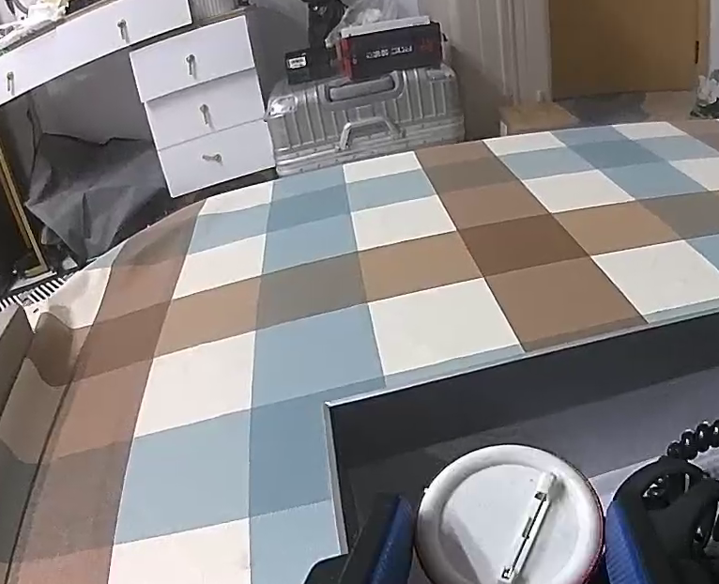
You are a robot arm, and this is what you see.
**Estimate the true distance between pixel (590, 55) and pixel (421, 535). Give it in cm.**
about 226.5cm

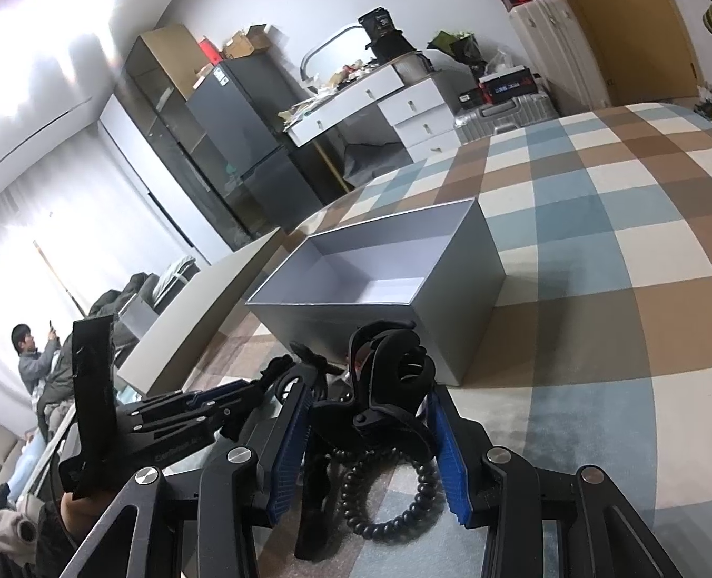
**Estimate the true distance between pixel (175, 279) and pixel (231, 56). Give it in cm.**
about 167.3cm

